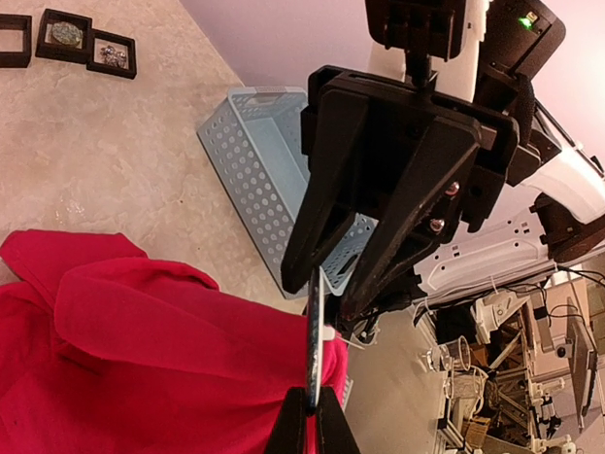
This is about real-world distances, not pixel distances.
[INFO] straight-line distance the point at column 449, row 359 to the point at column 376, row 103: 81.4 cm
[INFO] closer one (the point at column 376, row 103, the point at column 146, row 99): the point at column 376, row 103
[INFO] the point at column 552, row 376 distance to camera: 224.8 cm
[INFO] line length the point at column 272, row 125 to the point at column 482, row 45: 46.4 cm
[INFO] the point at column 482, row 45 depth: 15.3 cm
